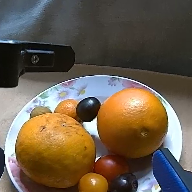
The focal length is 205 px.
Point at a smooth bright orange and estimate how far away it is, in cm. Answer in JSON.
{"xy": [132, 122], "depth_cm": 15.2}
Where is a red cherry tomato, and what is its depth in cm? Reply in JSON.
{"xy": [111, 167], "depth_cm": 16.3}
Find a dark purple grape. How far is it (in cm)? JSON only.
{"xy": [88, 109], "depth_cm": 20.2}
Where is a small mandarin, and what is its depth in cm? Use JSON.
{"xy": [67, 107], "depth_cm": 22.1}
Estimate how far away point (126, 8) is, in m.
0.227
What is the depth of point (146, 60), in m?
0.263
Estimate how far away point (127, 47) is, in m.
0.261
